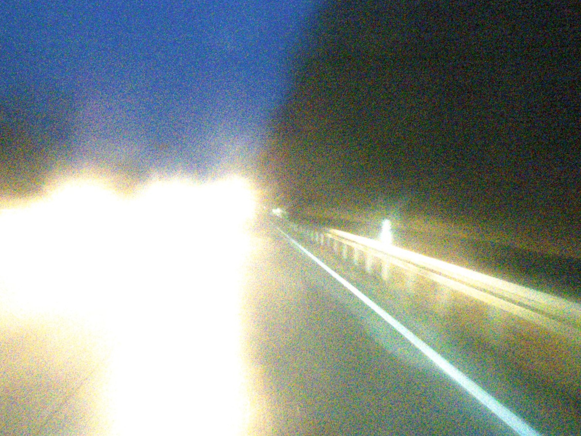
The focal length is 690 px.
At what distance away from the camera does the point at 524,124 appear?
1705 cm

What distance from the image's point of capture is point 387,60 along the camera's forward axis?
26096 millimetres

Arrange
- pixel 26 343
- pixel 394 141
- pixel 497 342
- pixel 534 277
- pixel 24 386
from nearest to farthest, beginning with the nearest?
pixel 24 386 < pixel 26 343 < pixel 497 342 < pixel 534 277 < pixel 394 141

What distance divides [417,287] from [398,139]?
22282 mm

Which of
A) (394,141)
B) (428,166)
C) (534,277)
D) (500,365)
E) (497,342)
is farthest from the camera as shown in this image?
(394,141)

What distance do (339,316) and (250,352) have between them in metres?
2.42

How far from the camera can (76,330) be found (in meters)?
8.12

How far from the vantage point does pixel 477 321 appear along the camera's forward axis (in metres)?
9.03

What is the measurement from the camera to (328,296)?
11.5 m

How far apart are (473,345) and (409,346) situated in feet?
2.47

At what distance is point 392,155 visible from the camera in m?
32.2

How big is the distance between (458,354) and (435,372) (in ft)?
2.43

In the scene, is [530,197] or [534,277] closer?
[534,277]

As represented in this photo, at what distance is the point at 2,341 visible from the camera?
7.40m

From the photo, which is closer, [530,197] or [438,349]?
[438,349]

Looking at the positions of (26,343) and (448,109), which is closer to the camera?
(26,343)

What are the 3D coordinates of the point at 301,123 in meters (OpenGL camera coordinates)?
(0.76, 6.32, -48.16)

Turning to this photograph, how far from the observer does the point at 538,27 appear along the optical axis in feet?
48.0

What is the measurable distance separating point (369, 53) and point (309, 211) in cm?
2270

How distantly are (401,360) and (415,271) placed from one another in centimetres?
458

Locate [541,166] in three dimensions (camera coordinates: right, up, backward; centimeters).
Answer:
(552, 108, -1527)

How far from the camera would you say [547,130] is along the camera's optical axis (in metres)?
15.2

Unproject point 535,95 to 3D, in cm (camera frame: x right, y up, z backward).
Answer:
(597, 284, -1685)
